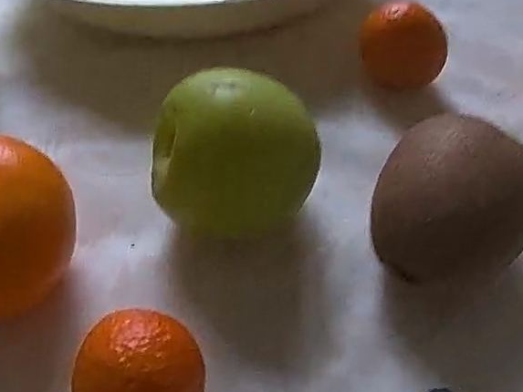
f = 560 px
Taking image rows numbered from the bottom, is the row of the green apple minus the row of the small mandarin at pixel (139, 378) positive or negative? Answer: positive
In Hebrew reading order, which of the green apple or the small mandarin at pixel (139, 378) would be read last? Answer: the small mandarin
If the kiwi should be pushed toward the small mandarin at pixel (139, 378), do the fingers go on its right or left side in the camera image? Answer: right
A caption banner slides in from one edge of the photo. From which edge, top or bottom, must it come to cover the small mandarin at pixel (139, 378) before the kiwi? Answer: bottom
